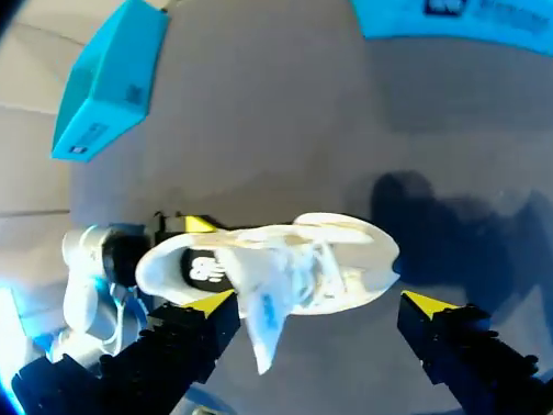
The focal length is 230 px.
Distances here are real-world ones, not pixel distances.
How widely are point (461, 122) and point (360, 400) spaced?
1.368 ft

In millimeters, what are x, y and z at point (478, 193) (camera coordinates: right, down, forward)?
(228, -17, 189)

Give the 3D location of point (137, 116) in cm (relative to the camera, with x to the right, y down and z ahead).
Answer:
(-28.3, -17.4, 37.4)

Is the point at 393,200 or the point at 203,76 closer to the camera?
the point at 393,200

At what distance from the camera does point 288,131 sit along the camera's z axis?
27.5cm

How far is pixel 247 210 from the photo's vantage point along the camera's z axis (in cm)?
29.9

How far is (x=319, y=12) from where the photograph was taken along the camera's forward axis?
253 millimetres

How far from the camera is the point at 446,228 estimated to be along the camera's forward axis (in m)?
0.21

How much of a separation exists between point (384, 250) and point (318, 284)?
6.6 cm

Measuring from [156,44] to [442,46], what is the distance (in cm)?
55.3

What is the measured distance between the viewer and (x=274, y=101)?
281 millimetres

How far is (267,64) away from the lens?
0.934ft

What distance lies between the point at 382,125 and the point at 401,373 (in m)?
0.33

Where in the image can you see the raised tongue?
[258, 320]

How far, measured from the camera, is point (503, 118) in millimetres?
166

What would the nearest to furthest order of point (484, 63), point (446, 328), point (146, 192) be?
point (446, 328) → point (484, 63) → point (146, 192)

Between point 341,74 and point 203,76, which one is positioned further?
point 203,76

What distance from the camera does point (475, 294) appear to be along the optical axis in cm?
18.9
